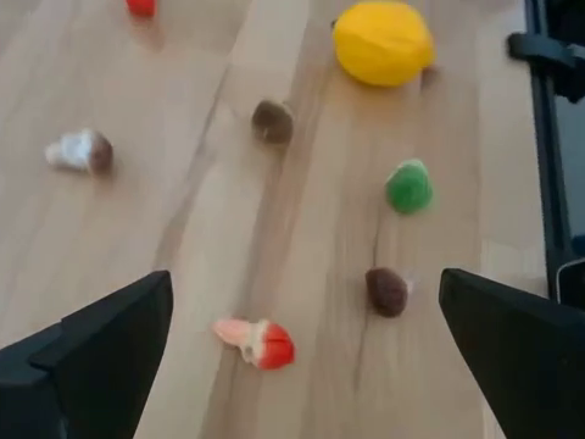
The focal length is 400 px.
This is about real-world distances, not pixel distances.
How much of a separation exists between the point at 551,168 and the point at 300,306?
0.217 metres

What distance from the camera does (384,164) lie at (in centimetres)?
26.8

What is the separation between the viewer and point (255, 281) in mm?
217

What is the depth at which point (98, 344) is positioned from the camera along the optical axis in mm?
68

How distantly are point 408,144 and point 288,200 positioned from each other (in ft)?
0.327

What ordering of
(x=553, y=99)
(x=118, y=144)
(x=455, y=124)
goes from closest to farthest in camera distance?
(x=118, y=144), (x=455, y=124), (x=553, y=99)

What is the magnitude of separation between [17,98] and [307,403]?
0.247m

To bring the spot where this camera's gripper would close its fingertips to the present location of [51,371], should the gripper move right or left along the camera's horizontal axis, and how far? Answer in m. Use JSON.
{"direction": "left", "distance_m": 0.039}

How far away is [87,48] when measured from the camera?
0.260 meters

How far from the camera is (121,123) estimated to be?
241mm

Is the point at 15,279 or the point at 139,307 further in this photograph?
the point at 15,279

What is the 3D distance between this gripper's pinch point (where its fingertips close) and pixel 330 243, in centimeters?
12.8

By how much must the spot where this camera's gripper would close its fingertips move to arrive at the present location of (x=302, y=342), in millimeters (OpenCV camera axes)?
(2, 44, 98)

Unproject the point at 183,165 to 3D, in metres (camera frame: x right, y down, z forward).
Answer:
(-0.067, -0.033, 0.237)

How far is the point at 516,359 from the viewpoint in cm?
8.0

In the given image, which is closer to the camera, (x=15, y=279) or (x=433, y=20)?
(x=15, y=279)

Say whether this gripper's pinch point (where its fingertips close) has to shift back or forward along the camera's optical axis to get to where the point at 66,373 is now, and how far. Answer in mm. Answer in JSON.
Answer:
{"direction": "back", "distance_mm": 50}

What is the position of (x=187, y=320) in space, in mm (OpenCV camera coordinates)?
(-55, 52, 200)

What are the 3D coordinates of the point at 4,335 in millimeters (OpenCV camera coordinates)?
(-139, 56, 179)

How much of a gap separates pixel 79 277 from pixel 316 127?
0.172 m

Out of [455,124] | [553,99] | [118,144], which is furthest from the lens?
[553,99]

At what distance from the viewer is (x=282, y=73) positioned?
284 millimetres

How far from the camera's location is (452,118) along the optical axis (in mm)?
299

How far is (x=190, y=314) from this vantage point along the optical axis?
0.202 metres

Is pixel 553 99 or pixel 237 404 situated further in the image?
pixel 553 99

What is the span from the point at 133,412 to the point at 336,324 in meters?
0.147

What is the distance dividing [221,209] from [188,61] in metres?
0.116
